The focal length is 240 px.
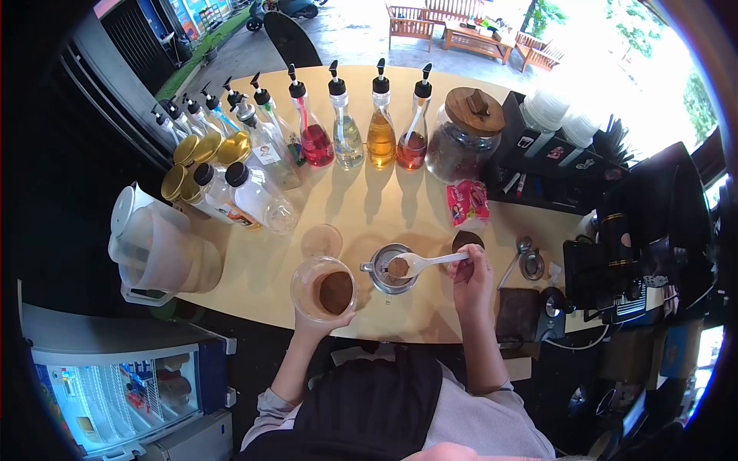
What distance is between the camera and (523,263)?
50.5 cm

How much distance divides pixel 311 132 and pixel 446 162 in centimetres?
31.6

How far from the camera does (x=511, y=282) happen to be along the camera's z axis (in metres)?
0.482

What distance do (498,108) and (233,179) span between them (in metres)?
0.499

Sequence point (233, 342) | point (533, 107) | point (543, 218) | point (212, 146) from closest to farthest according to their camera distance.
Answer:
point (533, 107) < point (212, 146) < point (543, 218) < point (233, 342)

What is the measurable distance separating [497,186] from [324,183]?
1.394 feet

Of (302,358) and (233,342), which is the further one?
(233,342)

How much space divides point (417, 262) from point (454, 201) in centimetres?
25.1

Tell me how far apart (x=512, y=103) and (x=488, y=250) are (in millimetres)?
338

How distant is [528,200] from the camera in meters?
0.534

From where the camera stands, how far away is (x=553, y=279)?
46.9 centimetres

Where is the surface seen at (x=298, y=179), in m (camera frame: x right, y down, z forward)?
(-0.188, -0.147, 0.560)

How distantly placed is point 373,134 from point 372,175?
0.117m

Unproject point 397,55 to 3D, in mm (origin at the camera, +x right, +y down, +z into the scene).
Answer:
(316, -2473, 2496)

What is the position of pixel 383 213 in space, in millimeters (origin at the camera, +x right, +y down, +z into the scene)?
(23, -57, 542)

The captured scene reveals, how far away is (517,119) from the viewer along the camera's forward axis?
1.136 ft

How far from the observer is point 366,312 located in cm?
48.8

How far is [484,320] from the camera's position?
1.102ft

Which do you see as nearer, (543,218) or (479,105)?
(479,105)

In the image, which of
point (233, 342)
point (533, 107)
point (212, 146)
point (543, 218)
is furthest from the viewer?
point (233, 342)

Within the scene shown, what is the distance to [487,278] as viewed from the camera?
0.336 metres

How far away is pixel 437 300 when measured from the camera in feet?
1.611
